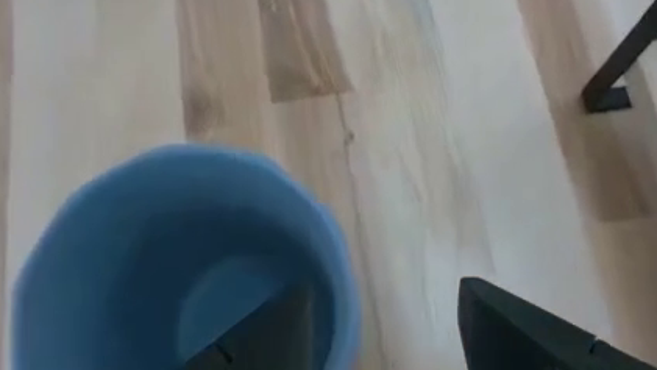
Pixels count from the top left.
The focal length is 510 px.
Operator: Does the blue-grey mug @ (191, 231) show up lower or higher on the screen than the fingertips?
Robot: higher
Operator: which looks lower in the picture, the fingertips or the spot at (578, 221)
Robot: the fingertips
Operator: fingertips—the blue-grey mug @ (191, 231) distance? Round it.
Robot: 10 cm
